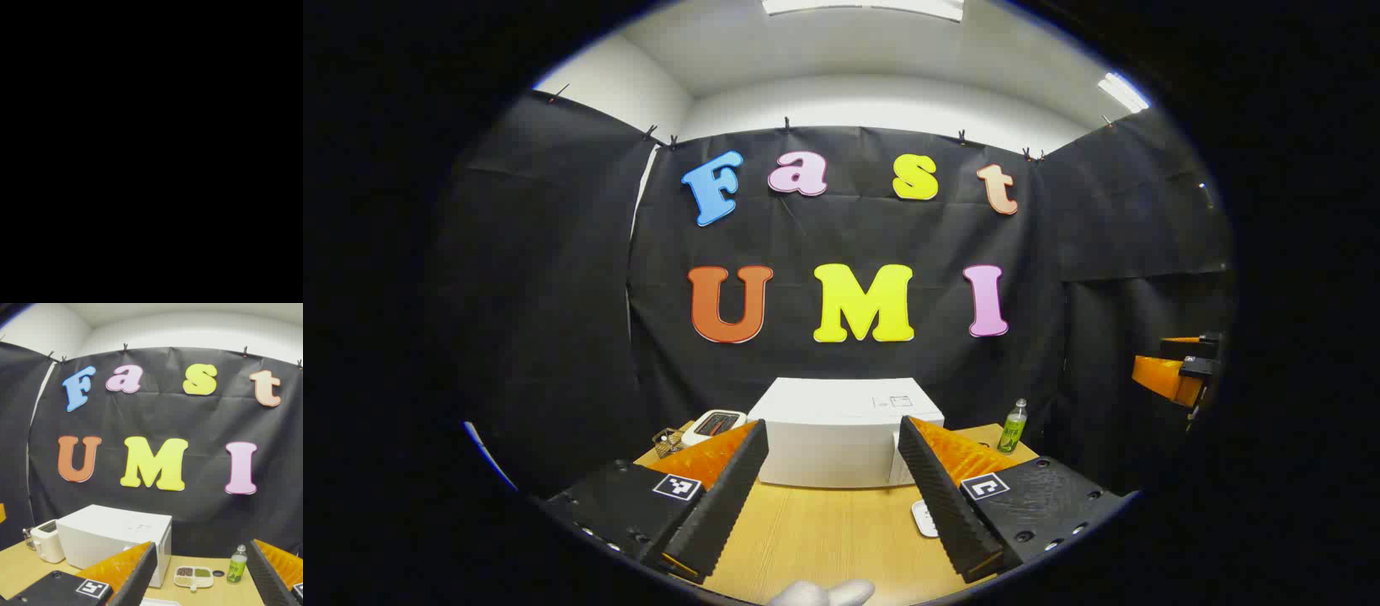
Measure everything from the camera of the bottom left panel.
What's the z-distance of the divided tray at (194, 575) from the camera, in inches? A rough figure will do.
22 inches.
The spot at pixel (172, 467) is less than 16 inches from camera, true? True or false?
false
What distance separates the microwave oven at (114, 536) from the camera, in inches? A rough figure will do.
It's about 21 inches away.
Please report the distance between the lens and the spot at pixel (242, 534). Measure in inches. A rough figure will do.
It's about 32 inches away.
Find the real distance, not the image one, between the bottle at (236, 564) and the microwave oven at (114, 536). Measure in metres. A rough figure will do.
Roughly 0.45 metres.
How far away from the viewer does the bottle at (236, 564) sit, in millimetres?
That's 485 millimetres.
